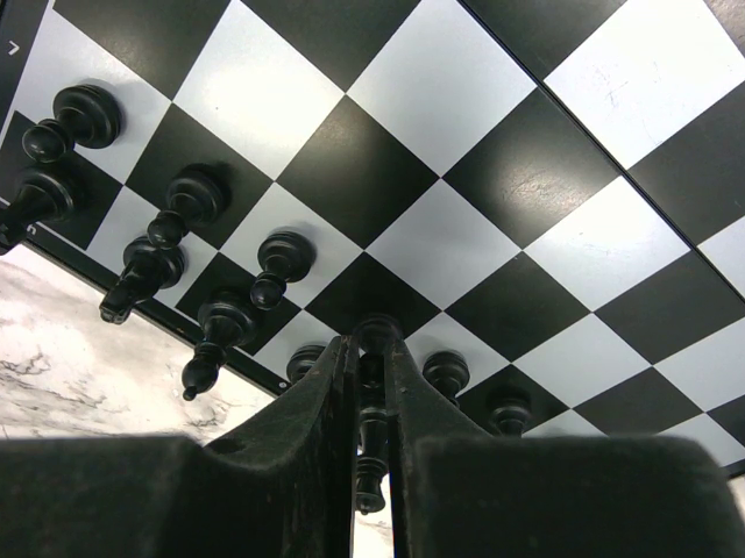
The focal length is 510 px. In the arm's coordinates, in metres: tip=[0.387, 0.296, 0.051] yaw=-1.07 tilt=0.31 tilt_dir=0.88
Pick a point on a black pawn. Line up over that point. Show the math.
Black pawn: pixel (87, 121)
Spot straight below the gripper: (379, 316)
Error right in the image ≈ -0.069 m
Error up in the image ≈ 0.064 m
Image right, in the arm's axes = (cos(yaw), sin(yaw)) = (cos(-1.07), sin(-1.07)) = (0.480, -0.877)
Image up, in the arm's axes = (-sin(yaw), cos(yaw)) = (0.877, 0.480)
Move = error right * image right + error up * image up = -0.069 * (0.480, -0.877) + 0.064 * (0.877, 0.480) = (0.023, 0.091) m
New position = tip + move = (0.387, 0.296) + (0.023, 0.091) = (0.410, 0.387) m
Distance to move = sqrt(0.023^2 + 0.091^2) = 0.094 m
Lined up to begin with (within 0.02 m)? 0.094 >= 0.02, so no
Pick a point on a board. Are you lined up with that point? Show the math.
Board: pixel (570, 177)
Spot straight below the gripper: (379, 316)
Error right in the image ≈ 0.051 m
Error up in the image ≈ 0.050 m
Image right, in the arm's axes = (cos(yaw), sin(yaw)) = (cos(-1.07), sin(-1.07)) = (0.480, -0.877)
Image up, in the arm's axes = (-sin(yaw), cos(yaw)) = (0.877, 0.480)
Move = error right * image right + error up * image up = 0.051 * (0.480, -0.877) + 0.050 * (0.877, 0.480) = (0.068, -0.021) m
New position = tip + move = (0.387, 0.296) + (0.068, -0.021) = (0.455, 0.275) m
Distance to move = sqrt(0.068^2 + (-0.021)^2) = 0.071 m
Lined up (within 0.02 m)? 0.071 >= 0.02, so no
